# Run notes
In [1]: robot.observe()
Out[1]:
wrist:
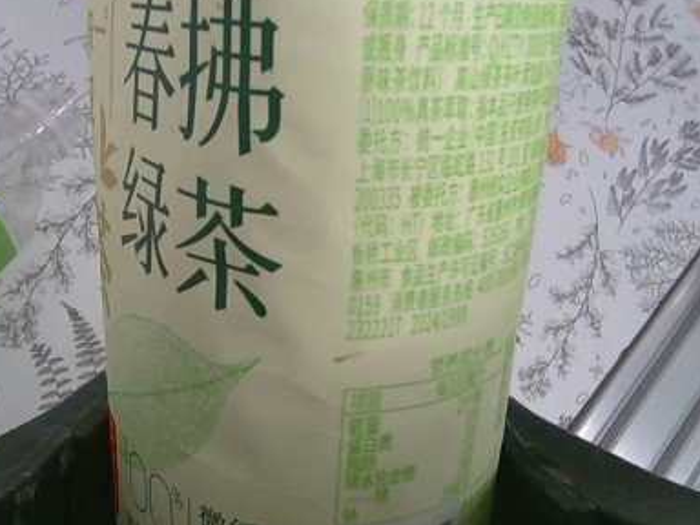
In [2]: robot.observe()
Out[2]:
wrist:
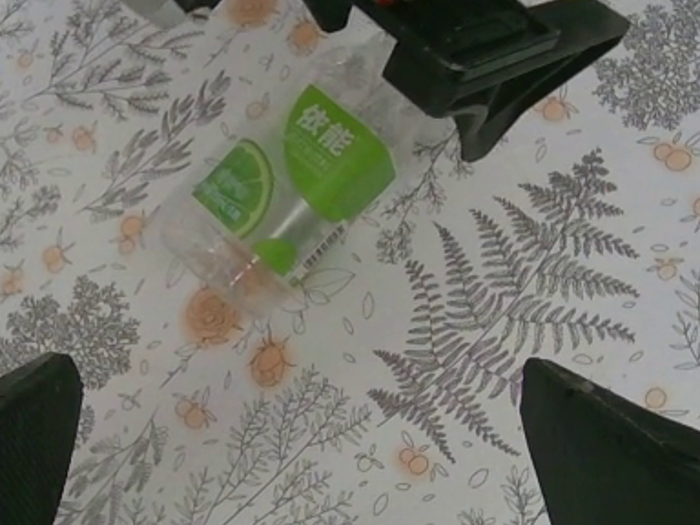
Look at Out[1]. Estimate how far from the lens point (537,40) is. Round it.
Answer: 3 inches.
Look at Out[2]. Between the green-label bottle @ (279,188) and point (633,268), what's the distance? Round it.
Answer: 6 inches.
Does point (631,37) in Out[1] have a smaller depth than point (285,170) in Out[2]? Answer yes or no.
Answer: No.
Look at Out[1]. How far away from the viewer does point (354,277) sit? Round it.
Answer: 3 inches.
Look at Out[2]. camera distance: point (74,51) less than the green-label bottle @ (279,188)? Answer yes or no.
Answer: No.
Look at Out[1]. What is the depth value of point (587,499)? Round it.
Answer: 3 inches.
